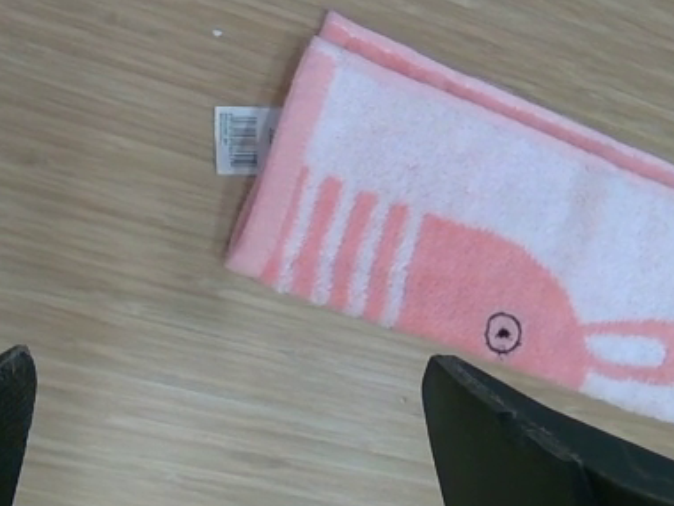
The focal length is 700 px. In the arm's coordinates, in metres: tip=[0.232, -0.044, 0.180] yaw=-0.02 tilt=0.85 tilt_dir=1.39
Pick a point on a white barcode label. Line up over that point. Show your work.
White barcode label: pixel (243, 126)
Spot straight below the gripper: (168, 306)
Error right in the image ≈ 0.033 m
Error up in the image ≈ 0.081 m
Image right, in the arm's axes = (cos(yaw), sin(yaw)) = (cos(-0.02), sin(-0.02)) = (1.000, -0.020)
Image up, in the arm's axes = (-sin(yaw), cos(yaw)) = (0.020, 1.000)
Move = error right * image right + error up * image up = 0.033 * (1.000, -0.020) + 0.081 * (0.020, 1.000) = (0.035, 0.080) m
Target = tip + move = (0.232, -0.044) + (0.035, 0.080) = (0.267, 0.036) m
Length of the move = sqrt(0.035^2 + 0.080^2) = 0.087 m
Lined up before moving (within 0.02 m)? 0.087 >= 0.02, so no
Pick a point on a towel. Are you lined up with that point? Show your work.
Towel: pixel (430, 205)
Spot straight below the gripper: (168, 306)
Error right in the image ≈ 0.125 m
Error up in the image ≈ 0.048 m
Image right, in the arm's axes = (cos(yaw), sin(yaw)) = (cos(-0.02), sin(-0.02)) = (1.000, -0.020)
Image up, in the arm's axes = (-sin(yaw), cos(yaw)) = (0.020, 1.000)
Move = error right * image right + error up * image up = 0.125 * (1.000, -0.020) + 0.048 * (0.020, 1.000) = (0.126, 0.045) m
Target = tip + move = (0.232, -0.044) + (0.126, 0.045) = (0.358, 0.001) m
Length of the move = sqrt(0.126^2 + 0.045^2) = 0.134 m
Lined up (within 0.02 m)? 0.134 >= 0.02, so no
